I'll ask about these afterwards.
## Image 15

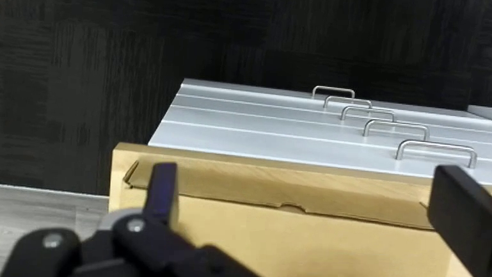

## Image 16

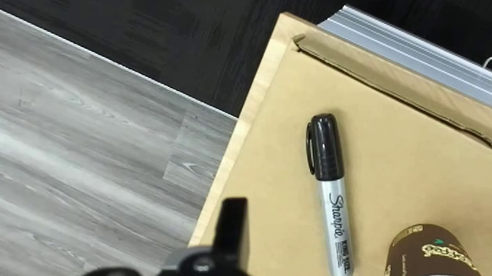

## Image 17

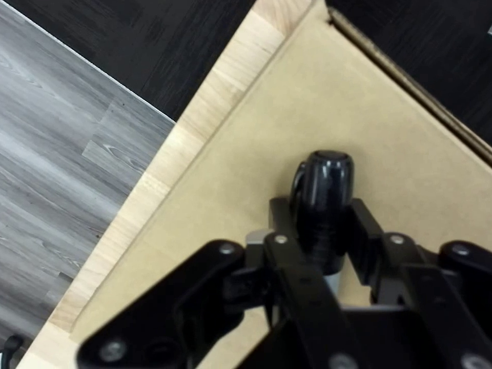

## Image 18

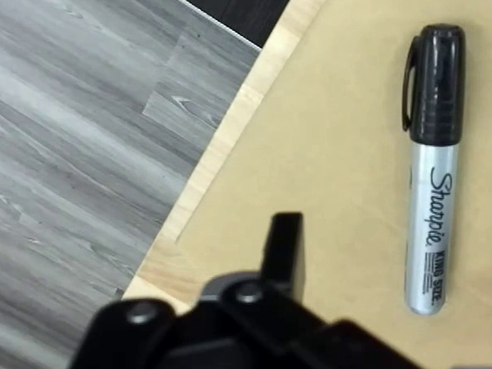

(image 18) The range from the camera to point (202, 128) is 1.4 m.
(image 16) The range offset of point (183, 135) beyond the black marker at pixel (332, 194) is 1.1 m.
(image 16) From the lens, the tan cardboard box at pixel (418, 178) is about 0.4 m away.
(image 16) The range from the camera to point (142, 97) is 1.5 m.
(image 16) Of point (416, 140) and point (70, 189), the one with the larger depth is point (70, 189).
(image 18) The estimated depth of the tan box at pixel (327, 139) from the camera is 0.3 m.
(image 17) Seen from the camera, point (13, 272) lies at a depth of 1.4 m.
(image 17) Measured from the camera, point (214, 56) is 1.1 m away.
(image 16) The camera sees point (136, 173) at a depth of 1.6 m.
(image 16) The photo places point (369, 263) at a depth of 0.4 m.
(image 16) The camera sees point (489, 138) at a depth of 0.4 m.
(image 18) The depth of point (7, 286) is 1.7 m.
